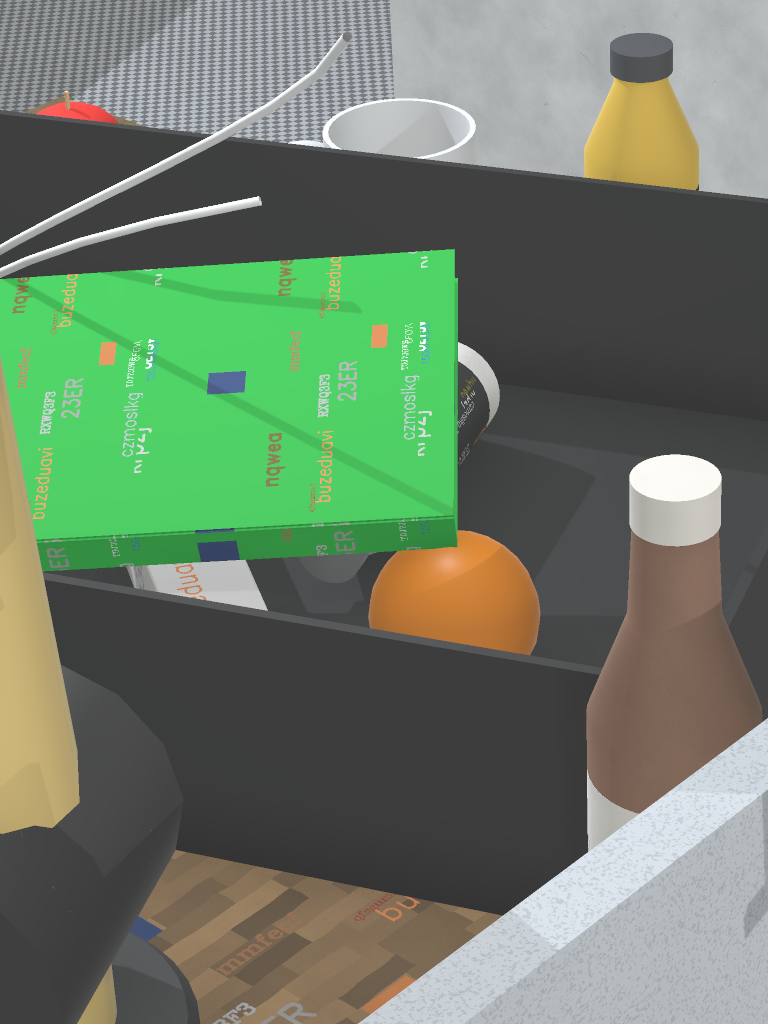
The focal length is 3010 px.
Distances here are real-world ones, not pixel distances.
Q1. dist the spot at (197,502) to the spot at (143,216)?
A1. 0.32 m

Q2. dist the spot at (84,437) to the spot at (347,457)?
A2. 0.12 m

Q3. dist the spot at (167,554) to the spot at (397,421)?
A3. 0.11 m

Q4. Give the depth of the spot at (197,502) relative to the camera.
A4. 1.25 m

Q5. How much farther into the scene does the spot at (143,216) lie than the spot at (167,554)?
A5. 0.29 m

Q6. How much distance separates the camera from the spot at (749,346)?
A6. 1.45 m

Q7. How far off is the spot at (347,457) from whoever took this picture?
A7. 1.26 m

